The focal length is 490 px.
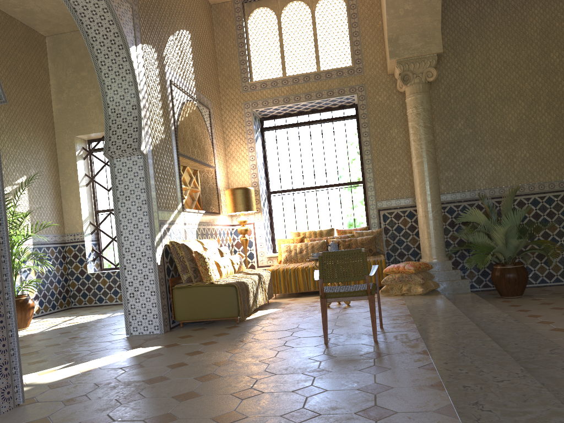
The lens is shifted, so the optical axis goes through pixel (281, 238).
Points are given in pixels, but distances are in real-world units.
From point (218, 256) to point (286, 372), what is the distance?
16.5 feet

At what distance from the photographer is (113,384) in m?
5.41

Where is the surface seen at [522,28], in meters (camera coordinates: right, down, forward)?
(5.87, -5.12, 11.90)

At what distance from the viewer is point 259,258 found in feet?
43.3

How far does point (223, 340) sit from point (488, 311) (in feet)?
15.3

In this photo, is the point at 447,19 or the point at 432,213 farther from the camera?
the point at 447,19

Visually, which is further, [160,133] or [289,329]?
[160,133]

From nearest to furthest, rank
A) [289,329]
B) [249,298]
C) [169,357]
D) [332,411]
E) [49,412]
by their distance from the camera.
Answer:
[332,411], [49,412], [169,357], [289,329], [249,298]

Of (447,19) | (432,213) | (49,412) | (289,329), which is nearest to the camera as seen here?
(49,412)

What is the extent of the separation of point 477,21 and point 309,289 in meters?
7.84

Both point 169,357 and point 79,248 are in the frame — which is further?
point 79,248

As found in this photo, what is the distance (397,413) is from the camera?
3776 mm

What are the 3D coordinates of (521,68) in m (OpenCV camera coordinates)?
(5.87, -4.18, 11.93)

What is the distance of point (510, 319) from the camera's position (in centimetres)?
767

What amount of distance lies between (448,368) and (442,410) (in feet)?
3.78

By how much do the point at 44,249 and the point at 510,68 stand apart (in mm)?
12968

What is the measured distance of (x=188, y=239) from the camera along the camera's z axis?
1000cm

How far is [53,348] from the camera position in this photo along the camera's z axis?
315 inches

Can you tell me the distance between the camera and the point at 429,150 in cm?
1148

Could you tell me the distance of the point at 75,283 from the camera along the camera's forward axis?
14.2 m

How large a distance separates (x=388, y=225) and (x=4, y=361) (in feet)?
31.5

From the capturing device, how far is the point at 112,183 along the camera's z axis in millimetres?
8494

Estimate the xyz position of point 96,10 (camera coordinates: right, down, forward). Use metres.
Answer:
(-2.94, -3.63, 7.74)
